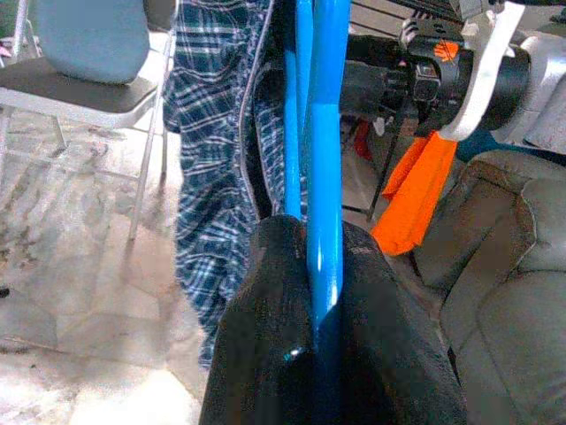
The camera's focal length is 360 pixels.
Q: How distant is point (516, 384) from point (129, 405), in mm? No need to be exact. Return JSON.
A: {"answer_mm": 866}
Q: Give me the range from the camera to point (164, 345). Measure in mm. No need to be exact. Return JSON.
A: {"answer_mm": 885}
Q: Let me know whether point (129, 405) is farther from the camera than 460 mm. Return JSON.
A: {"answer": true}
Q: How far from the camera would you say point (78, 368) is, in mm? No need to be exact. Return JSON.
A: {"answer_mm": 793}
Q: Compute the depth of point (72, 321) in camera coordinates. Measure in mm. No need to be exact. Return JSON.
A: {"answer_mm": 864}
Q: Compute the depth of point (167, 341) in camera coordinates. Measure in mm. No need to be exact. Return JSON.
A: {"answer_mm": 895}
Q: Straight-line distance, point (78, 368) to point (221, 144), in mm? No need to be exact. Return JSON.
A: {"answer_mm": 807}
